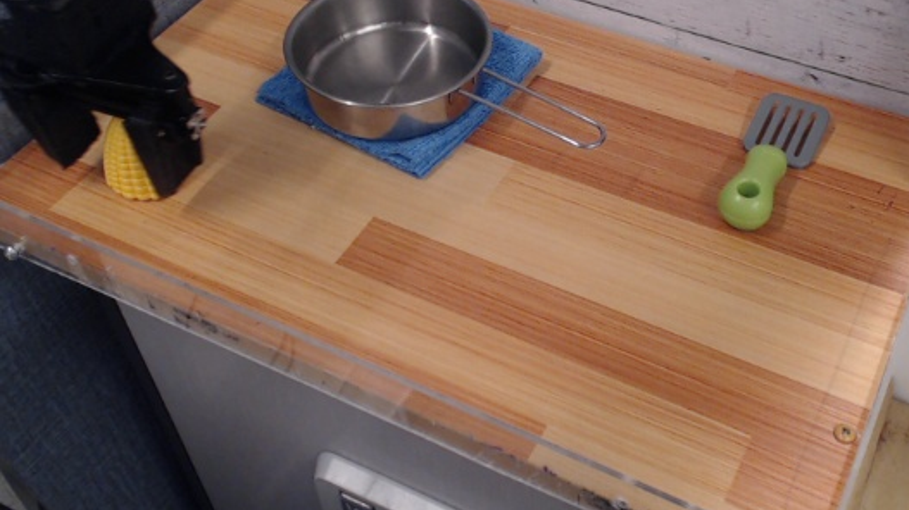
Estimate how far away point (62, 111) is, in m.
0.461
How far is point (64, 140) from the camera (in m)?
0.466
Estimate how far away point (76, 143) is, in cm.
47.4
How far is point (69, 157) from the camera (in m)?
0.472
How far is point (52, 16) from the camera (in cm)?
39.0
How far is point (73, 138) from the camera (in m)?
0.471
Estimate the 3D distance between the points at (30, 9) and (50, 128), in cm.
8.0
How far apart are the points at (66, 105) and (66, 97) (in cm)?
2.2
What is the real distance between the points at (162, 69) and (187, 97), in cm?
2.1
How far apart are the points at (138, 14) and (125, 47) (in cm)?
1.6
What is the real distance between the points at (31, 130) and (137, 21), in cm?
7.4
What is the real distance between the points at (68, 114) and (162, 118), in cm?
7.3
